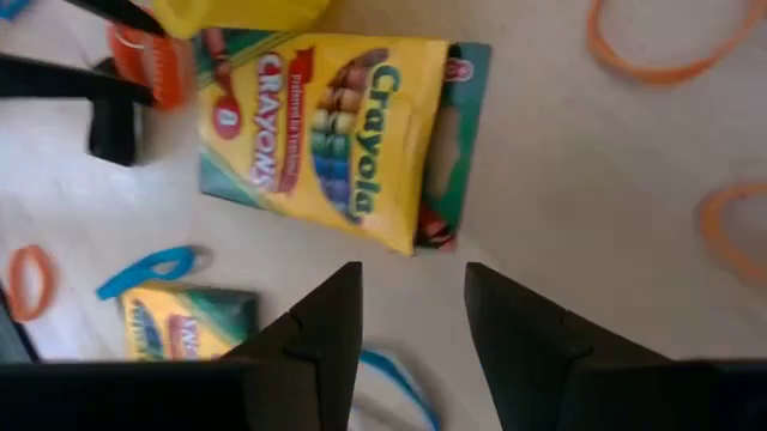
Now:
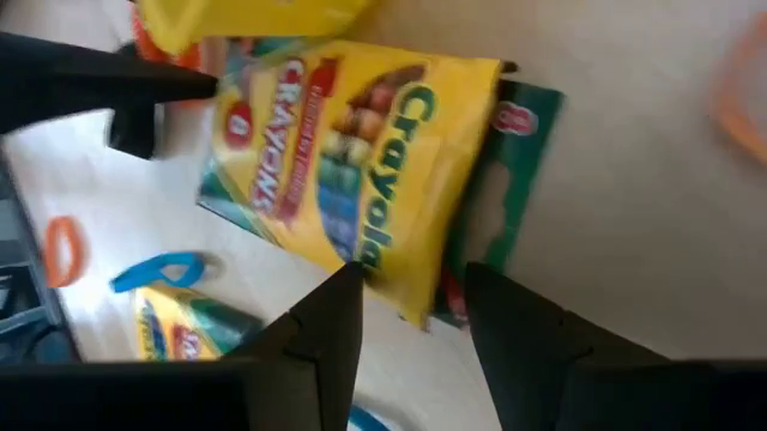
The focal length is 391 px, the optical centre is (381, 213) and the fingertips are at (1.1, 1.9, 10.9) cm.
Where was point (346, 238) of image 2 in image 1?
[342, 194]
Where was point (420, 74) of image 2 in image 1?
[384, 55]
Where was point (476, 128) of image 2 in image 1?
[435, 91]
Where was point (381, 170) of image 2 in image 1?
[365, 134]
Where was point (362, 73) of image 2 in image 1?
[335, 59]
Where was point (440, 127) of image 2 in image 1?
[407, 94]
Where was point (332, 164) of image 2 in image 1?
[322, 136]
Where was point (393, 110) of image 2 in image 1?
[368, 86]
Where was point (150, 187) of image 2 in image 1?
[135, 193]
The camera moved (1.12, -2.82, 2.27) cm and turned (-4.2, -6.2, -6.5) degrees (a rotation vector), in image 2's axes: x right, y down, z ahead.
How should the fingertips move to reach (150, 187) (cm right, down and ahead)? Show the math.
In image 1: (135, 193)
Lens distortion: small
With the camera's turn undone = (135, 193) rotated by (4.2, 6.2, 6.5) degrees = (194, 142)
Shift in y = 142 - 187 = -45 px
Pixels from centre = 142 - 213 = -71 px
Depth = (focal length * move down - pixels from centre * move ahead) / shift = (391 * (-2.82) - (-71) * 2.27) / (-45) = (-1102.62 - (-161.17)) / (-45) = -941.45 / (-45) = 20.9 cm
Right of the camera: about -12.5 cm
Down from the camera: about -1.4 cm
Offset = (right, down, depth) - fingertips = (-12.5, -1.4, 20.9) - (1.1, 1.9, 10.9) = (-13.6, -3.3, 10.0) cm
Is that point where the fingertips would close? no
